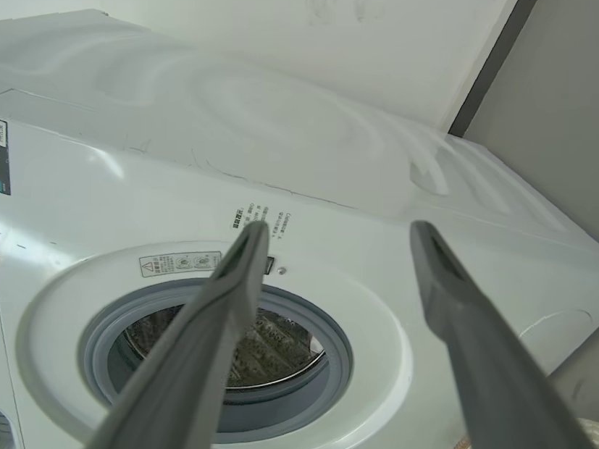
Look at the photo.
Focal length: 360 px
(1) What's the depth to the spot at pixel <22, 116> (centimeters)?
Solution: around 29.0 centimeters
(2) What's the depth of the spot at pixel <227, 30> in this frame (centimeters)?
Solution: around 80.2 centimeters
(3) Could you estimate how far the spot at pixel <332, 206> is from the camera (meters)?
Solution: around 0.331 meters
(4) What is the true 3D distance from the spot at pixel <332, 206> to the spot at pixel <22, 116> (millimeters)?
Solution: around 258 millimeters
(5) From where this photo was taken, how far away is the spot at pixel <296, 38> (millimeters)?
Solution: around 807 millimeters
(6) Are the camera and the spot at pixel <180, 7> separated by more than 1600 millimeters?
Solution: no
